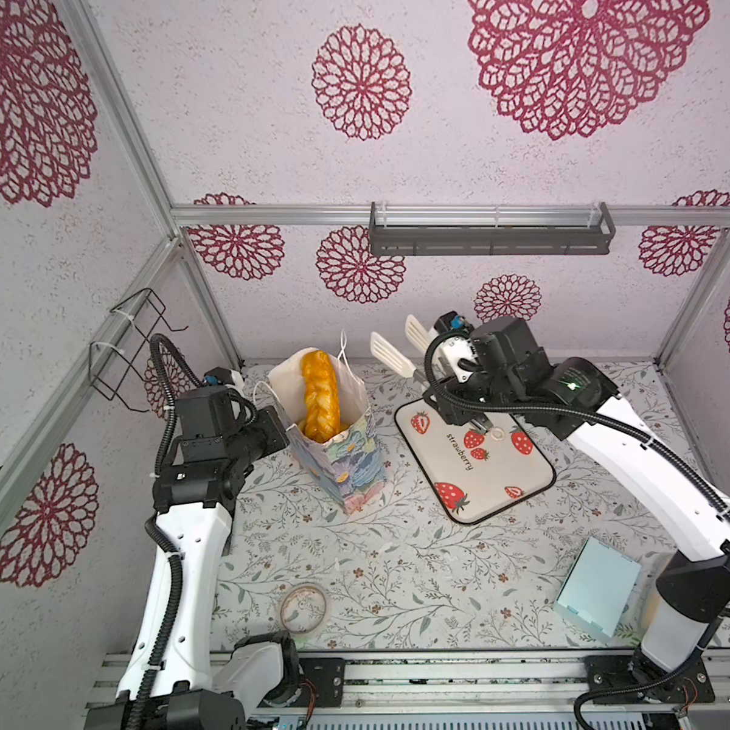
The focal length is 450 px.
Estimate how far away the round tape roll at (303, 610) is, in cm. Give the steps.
Real span ≈ 8.7 cm
Edge pixels: (280, 610), (326, 610)
Apparent span = 326 − 280 = 46 px
Distance from the camera = focal length × real span / apparent span = 450 × 8.7 / 46 = 85.1 cm
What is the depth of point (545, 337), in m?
1.24
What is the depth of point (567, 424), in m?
0.49
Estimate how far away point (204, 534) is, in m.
0.47
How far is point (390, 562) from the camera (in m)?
0.89
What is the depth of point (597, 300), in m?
1.15
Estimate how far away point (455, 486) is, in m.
0.99
